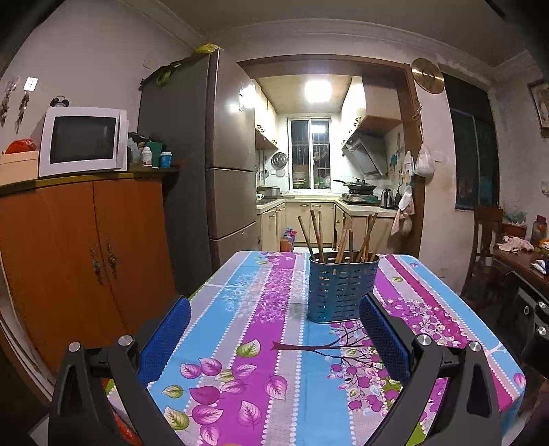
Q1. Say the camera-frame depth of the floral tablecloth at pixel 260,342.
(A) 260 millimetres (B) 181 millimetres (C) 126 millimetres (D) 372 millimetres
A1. D

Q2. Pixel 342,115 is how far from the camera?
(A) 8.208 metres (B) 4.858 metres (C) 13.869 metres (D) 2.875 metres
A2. D

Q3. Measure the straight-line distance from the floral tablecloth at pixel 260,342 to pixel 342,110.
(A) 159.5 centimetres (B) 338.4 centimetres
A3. B

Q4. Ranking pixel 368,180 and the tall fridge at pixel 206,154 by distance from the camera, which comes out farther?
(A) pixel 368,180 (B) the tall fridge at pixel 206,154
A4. A

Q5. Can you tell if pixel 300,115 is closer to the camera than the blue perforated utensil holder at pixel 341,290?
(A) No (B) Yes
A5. A

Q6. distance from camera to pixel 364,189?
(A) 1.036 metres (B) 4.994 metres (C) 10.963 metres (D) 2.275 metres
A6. D

